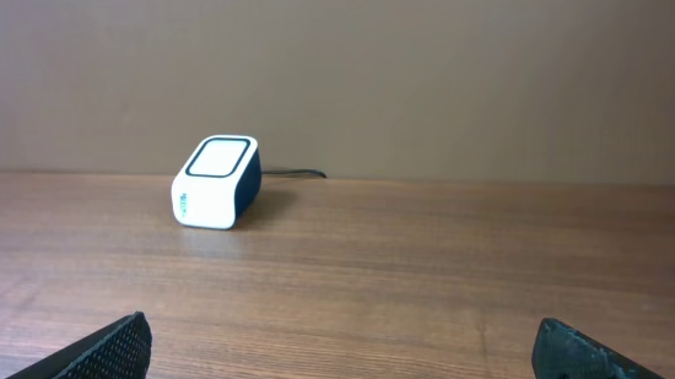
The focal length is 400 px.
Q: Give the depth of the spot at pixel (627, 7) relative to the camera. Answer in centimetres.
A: 47.8 cm
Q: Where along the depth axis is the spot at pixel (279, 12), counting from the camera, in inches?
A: 21.5 in
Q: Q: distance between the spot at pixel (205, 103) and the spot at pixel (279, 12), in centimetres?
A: 18.3 cm
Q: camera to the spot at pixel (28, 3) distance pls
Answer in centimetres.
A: 59.3 cm
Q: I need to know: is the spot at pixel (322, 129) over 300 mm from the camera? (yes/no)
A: Yes
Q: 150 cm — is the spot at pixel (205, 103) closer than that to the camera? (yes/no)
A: Yes
